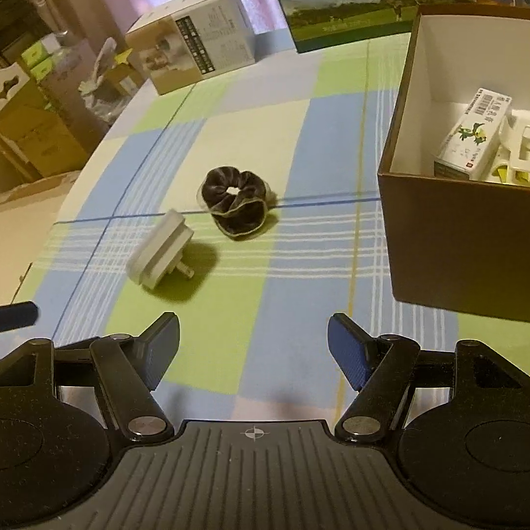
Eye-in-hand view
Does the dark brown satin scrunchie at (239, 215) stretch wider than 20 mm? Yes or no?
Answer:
yes
